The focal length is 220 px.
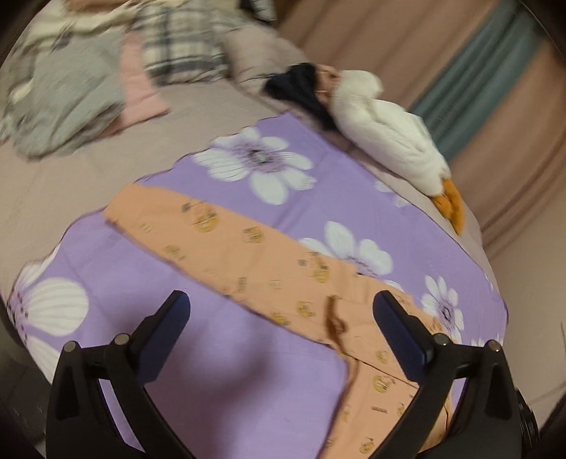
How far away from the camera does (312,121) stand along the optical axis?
0.60m

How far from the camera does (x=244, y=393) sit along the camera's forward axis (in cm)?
16.3

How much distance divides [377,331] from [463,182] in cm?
135.0

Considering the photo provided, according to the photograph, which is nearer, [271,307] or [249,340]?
[249,340]

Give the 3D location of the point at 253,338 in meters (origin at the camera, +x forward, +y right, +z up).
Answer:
(0.205, -0.030, -0.112)

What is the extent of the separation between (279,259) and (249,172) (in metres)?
0.17

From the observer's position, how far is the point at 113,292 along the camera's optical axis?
0.16m

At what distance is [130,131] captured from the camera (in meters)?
0.29

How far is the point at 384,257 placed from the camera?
1.362 feet

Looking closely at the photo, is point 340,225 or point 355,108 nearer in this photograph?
point 340,225

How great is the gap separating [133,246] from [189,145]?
217 millimetres

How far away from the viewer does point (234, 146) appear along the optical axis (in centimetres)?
39.8

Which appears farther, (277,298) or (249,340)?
(277,298)

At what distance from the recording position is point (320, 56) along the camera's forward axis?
1.05m

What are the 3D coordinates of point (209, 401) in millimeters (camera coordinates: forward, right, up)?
(143, -66, -154)

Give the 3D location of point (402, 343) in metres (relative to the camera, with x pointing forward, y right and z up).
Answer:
(0.073, 0.050, -0.048)

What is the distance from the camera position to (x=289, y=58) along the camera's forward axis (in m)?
0.70

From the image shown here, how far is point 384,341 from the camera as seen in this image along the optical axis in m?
0.28

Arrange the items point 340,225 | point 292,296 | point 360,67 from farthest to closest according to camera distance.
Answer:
1. point 360,67
2. point 340,225
3. point 292,296

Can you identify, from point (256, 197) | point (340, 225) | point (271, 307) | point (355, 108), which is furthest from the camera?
point (355, 108)

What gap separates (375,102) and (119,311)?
691 millimetres

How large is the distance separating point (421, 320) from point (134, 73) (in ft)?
2.55

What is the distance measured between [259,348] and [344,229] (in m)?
0.27
